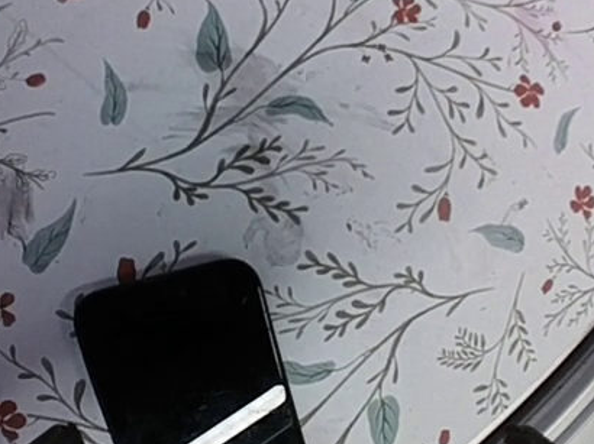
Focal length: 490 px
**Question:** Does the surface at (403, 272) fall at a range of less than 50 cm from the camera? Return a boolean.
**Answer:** True

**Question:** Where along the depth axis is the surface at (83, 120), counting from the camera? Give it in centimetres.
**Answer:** 17.5 cm

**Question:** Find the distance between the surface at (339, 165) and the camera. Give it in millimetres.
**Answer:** 196 mm

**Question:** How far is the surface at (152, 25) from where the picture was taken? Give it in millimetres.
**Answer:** 181 mm

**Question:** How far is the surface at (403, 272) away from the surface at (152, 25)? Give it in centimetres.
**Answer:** 14.4 cm

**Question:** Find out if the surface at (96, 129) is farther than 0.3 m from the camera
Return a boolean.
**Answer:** False

